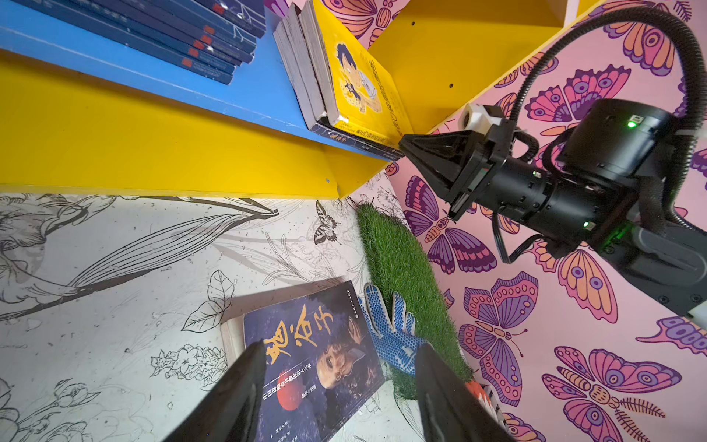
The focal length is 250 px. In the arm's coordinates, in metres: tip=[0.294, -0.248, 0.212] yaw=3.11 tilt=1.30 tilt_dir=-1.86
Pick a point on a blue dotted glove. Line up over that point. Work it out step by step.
Blue dotted glove: pixel (396, 343)
Going straight down, the gripper lands at: (167, 413)
Error right in the image ≈ 0.285 m
Error up in the image ≈ 0.100 m
Image right, in the arm's axes = (cos(yaw), sin(yaw)) = (cos(3.11), sin(3.11)) = (-1.000, 0.032)
Image up, in the arm's axes = (-sin(yaw), cos(yaw)) = (-0.032, -1.000)
Move = error right * image right + error up * image up = 0.285 * (-1.000, 0.032) + 0.100 * (-0.032, -1.000) = (-0.288, -0.091) m
New position = tip + move = (0.294, -0.248) + (-0.288, -0.091) = (0.006, -0.339) m
Length of the move = sqrt((-0.288)^2 + (-0.091)^2) = 0.302 m
Lined up before moving (within 0.02 m)? 0.302 >= 0.02, so no
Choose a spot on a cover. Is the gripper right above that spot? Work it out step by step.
Cover: pixel (322, 372)
Going straight down, the gripper lands at: (167, 413)
Error right in the image ≈ 0.150 m
Error up in the image ≈ 0.046 m
Image right, in the arm's axes = (cos(yaw), sin(yaw)) = (cos(3.11), sin(3.11)) = (-1.000, 0.032)
Image up, in the arm's axes = (-sin(yaw), cos(yaw)) = (-0.032, -1.000)
Move = error right * image right + error up * image up = 0.150 * (-1.000, 0.032) + 0.046 * (-0.032, -1.000) = (-0.151, -0.041) m
New position = tip + move = (0.294, -0.248) + (-0.151, -0.041) = (0.143, -0.289) m
Length of the move = sqrt((-0.151)^2 + (-0.041)^2) = 0.156 m
Lined up (within 0.02 m)? 0.156 >= 0.02, so no
